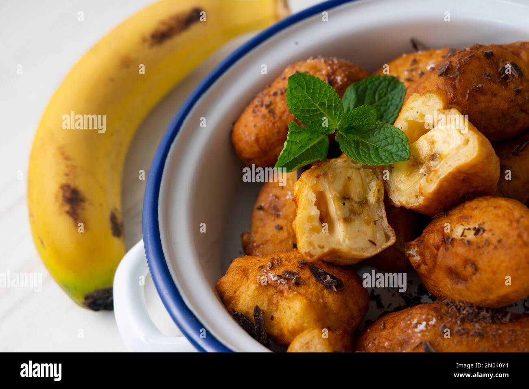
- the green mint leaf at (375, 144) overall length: 0.026 m.
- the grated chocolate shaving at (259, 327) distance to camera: 0.307 m.
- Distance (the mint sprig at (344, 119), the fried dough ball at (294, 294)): 0.073 m.
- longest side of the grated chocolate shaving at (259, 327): 0.015 m.
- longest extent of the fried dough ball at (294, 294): 0.057 m.
